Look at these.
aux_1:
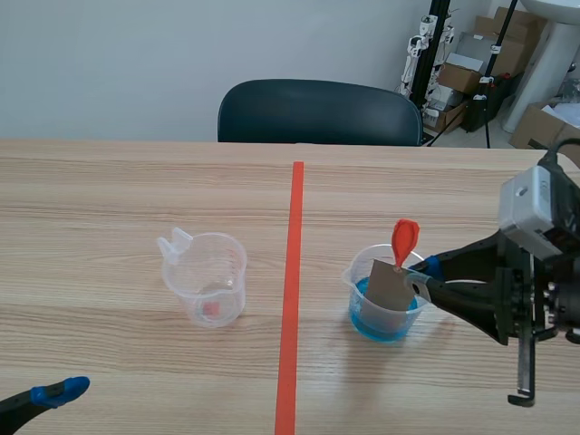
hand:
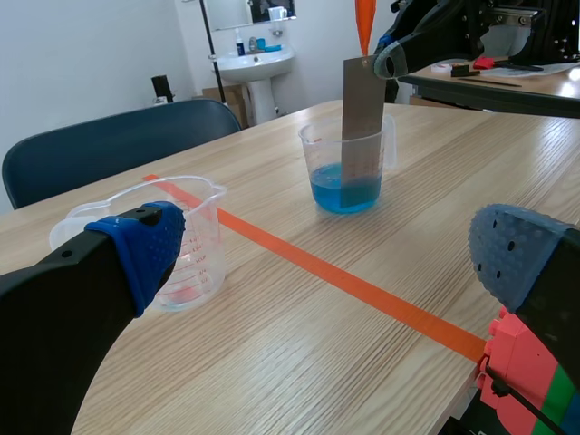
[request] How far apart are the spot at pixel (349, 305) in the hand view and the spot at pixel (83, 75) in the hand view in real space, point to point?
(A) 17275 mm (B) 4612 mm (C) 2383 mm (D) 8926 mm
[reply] (C)
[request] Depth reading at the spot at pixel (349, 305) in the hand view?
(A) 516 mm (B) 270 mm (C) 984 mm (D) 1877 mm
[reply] (B)
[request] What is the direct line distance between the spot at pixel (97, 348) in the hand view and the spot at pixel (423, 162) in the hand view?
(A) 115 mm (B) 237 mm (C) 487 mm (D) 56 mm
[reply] (C)
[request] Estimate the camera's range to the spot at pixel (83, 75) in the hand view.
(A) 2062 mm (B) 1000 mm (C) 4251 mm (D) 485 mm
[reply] (A)
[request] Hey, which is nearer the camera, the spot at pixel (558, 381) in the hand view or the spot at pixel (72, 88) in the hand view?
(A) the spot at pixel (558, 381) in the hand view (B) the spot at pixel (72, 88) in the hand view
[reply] (A)
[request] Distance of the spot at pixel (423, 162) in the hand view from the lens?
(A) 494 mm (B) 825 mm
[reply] (A)
